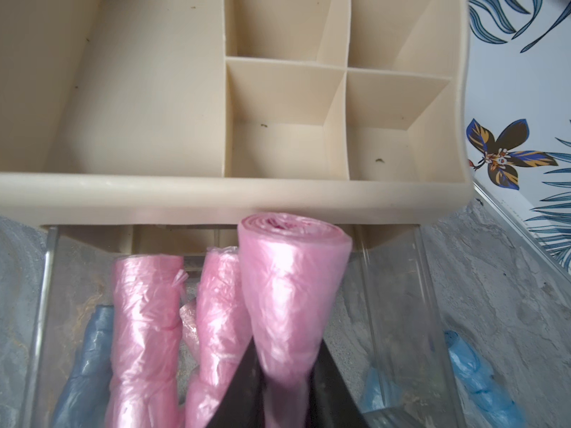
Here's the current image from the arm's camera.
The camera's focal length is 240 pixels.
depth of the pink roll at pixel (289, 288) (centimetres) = 7.2
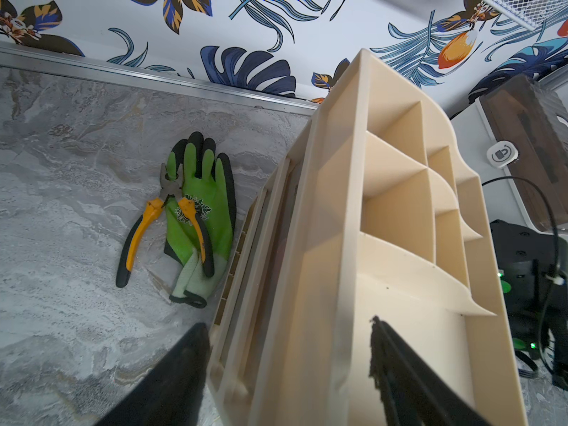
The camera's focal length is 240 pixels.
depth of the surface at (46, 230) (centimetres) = 28.6
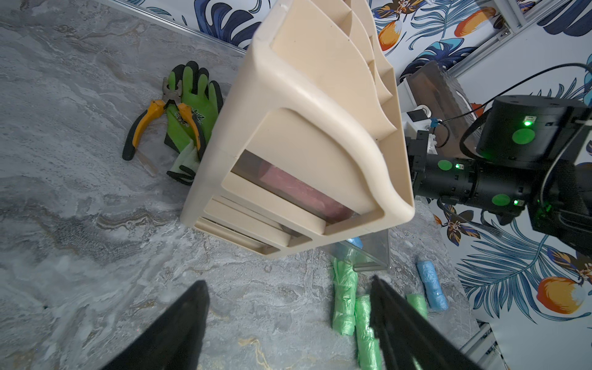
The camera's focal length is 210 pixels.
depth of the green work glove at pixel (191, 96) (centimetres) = 37.6
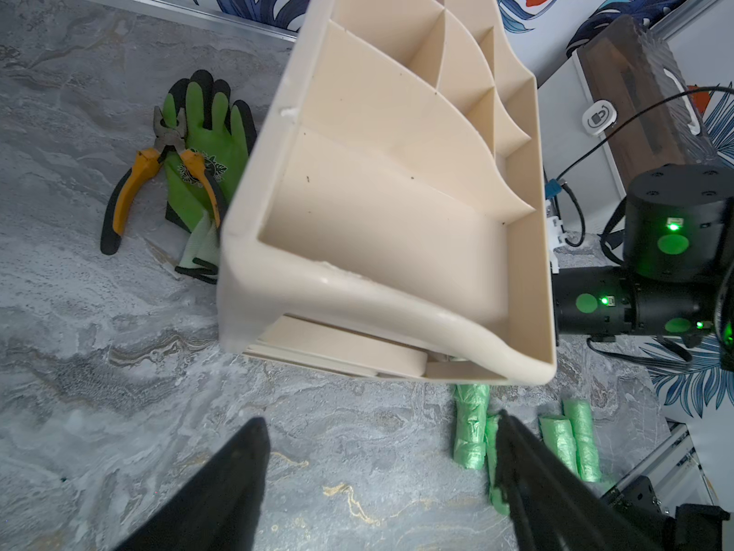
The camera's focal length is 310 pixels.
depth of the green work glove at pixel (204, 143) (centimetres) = 35.2
